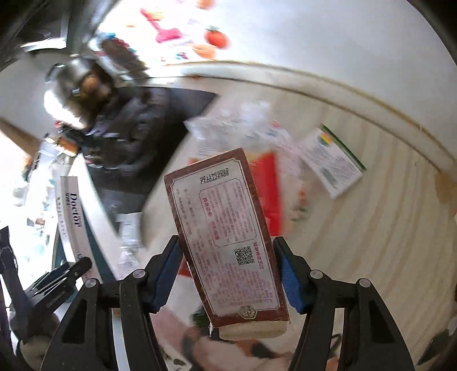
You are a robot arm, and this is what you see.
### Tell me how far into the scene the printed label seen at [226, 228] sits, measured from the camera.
9.6 cm

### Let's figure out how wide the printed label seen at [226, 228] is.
4.9 cm

